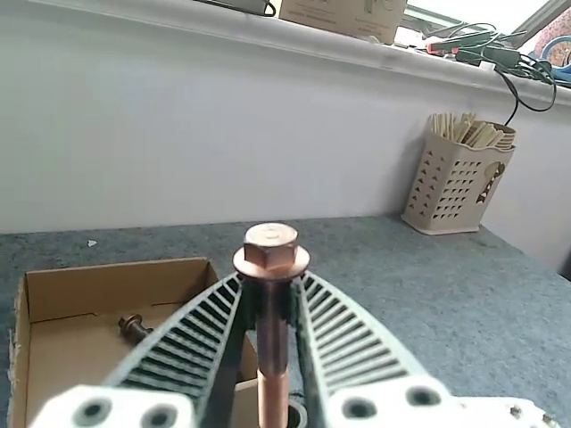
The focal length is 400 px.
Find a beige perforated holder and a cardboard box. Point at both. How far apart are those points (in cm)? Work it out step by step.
Beige perforated holder: pixel (459, 176), depth ≈ 61.2 cm
Cardboard box: pixel (68, 342), depth ≈ 32.8 cm
Difference in the image plane ≈ 46.8 cm
Depth difference = 61.2 - 32.8 = 28.4 cm
Total distance = sqrt(difference in the image plane^2 + depth difference^2) = sqrt(46.8^2 + 28.4^2) = 54.7 cm
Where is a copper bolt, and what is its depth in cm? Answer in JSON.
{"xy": [270, 258], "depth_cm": 10.4}
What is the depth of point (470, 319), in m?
0.48
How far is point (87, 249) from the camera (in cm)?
44.6
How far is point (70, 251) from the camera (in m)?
0.43
